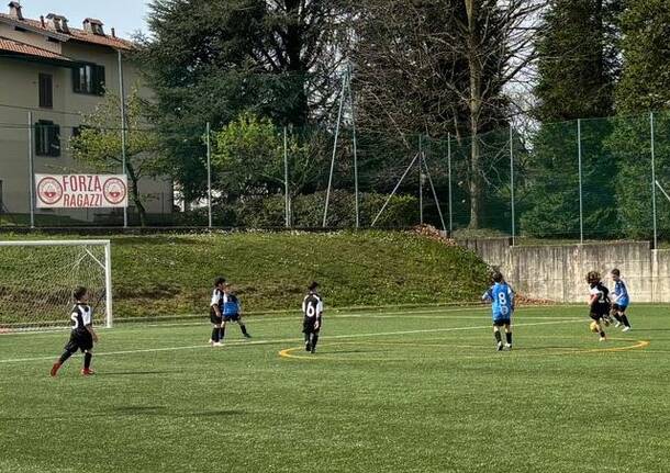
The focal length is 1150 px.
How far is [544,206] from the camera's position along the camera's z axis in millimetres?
43938

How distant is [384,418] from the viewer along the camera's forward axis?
511 inches

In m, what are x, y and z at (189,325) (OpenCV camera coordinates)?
(-4.28, 2.61, 33.69)

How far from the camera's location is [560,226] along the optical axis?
43156 mm

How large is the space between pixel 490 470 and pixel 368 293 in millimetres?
32117

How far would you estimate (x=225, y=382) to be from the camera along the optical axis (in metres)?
17.1

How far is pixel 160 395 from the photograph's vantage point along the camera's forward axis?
1571 cm

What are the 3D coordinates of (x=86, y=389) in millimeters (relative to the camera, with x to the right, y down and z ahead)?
(-3645, 2237, 16797)

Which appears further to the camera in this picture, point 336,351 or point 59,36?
point 59,36

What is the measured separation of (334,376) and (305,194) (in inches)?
1331

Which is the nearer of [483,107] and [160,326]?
[160,326]

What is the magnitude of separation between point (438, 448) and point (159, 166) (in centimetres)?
4398

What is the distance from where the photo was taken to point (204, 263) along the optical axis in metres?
42.2

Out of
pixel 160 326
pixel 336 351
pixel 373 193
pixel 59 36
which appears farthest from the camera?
pixel 59 36

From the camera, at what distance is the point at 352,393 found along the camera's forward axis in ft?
50.2

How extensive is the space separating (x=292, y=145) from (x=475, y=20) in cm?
1005

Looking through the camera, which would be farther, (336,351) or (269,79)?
(269,79)

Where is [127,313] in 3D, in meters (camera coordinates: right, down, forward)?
(-6.72, 2.49, 37.19)

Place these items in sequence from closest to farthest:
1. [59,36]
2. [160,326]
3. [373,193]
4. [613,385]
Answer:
[613,385] → [160,326] → [373,193] → [59,36]

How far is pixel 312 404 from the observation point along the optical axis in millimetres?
14289

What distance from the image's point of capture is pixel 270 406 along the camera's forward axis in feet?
46.6

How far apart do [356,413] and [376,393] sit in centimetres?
182

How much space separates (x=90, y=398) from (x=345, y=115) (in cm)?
4063
